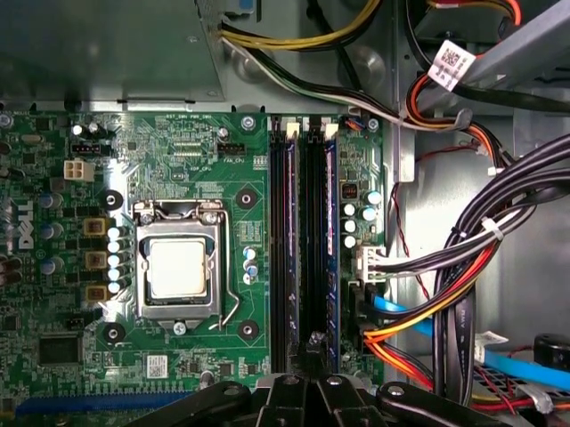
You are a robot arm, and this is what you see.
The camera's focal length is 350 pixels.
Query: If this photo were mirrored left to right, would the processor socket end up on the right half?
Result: yes
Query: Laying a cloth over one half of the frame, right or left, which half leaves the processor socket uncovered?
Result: right
